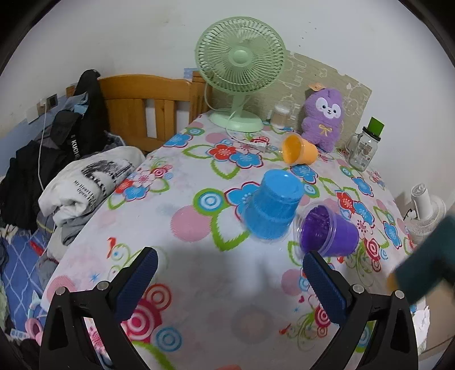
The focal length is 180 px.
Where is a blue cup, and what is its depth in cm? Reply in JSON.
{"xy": [270, 208], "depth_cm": 20.0}
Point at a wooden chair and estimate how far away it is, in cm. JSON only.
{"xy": [148, 102], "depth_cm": 62.2}
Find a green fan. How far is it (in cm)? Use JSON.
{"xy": [240, 71], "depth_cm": 33.0}
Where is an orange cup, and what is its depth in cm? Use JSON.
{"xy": [299, 149], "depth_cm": 35.5}
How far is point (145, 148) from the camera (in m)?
0.764
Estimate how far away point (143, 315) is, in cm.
13.9
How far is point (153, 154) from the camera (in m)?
0.338
